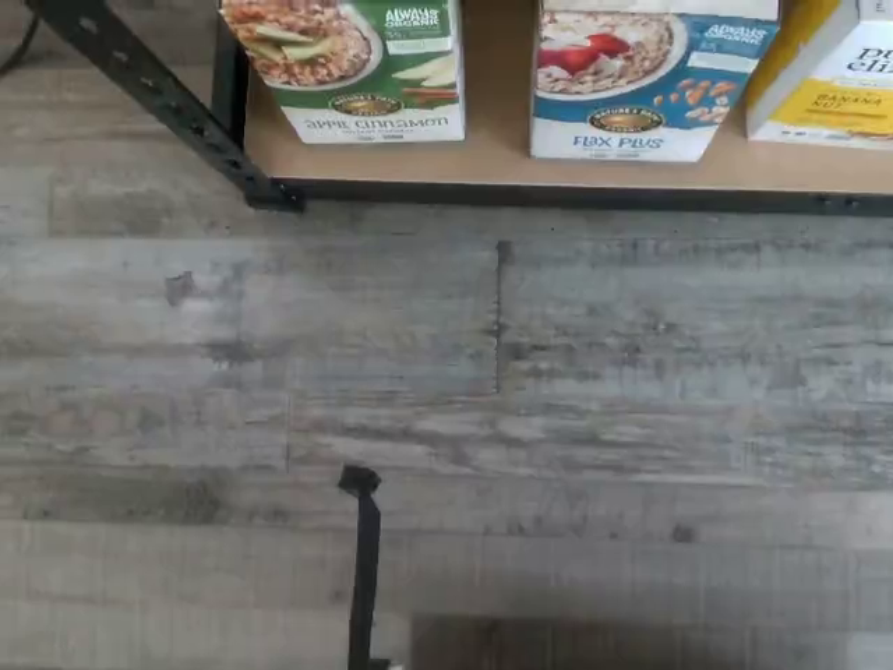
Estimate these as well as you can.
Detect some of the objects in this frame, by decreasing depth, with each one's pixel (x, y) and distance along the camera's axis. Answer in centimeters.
1. black tape strip: [360, 482]; 71.3 cm
2. metal shelf rack: [216, 134]; 54.9 cm
3. green cereal box: [356, 71]; 52.0 cm
4. blue cereal box: [616, 80]; 51.1 cm
5. yellow cereal box: [826, 77]; 51.1 cm

